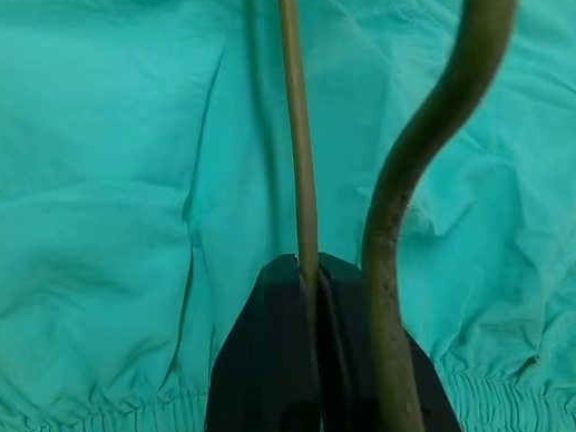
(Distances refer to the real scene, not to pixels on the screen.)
Based on this photo, what's the distance between the spot at pixel (109, 135) and the spot at pixel (188, 272)? Round it.
Answer: It's about 0.05m.
Distance from the spot at pixel (86, 222) to the spot at pixel (79, 386)? Round it.
Answer: I get 0.05m.
what depth is the spot at pixel (109, 135) at
Round it.
Answer: Around 0.14m.
Determine whether the spot at pixel (79, 386) is positioned farther from the camera than the spot at pixel (411, 320). True or false?
Answer: False.
Taking the spot at pixel (188, 272) as the closer one, how much farther is the spot at pixel (507, 365)? Round it.
Answer: Estimated 0.04m.
Camera-to-spot at pixel (86, 222) range? Round it.
Answer: The spot at pixel (86, 222) sits about 0.13m away.
0.07m: is the spot at pixel (116, 5) farther than that from the camera? True or false?
Answer: True.
Distance, the spot at pixel (507, 365) to the spot at pixel (116, 5)? Round it.
Answer: Looks like 0.20m.
